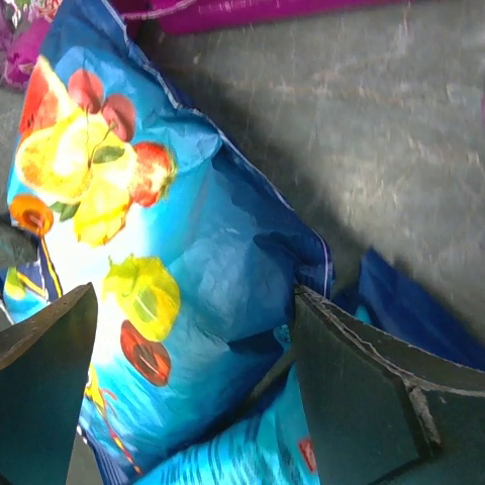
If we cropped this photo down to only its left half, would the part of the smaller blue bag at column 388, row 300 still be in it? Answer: No
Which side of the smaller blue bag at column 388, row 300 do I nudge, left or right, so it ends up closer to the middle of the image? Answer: Right
